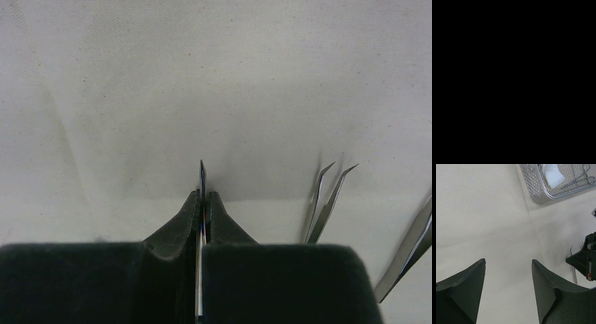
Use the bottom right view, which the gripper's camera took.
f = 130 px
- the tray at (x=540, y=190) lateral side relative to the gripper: right
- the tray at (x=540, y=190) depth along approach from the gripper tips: 7 inches
